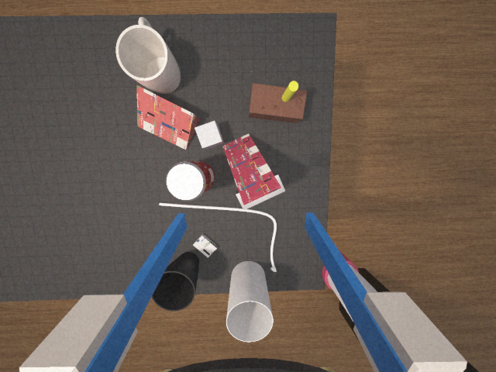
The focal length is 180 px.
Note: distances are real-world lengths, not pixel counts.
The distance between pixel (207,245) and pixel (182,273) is 10 centimetres.
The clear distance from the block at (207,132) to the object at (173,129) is 1 centimetre.
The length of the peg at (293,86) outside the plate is 6 centimetres.
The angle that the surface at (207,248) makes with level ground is 0 deg.
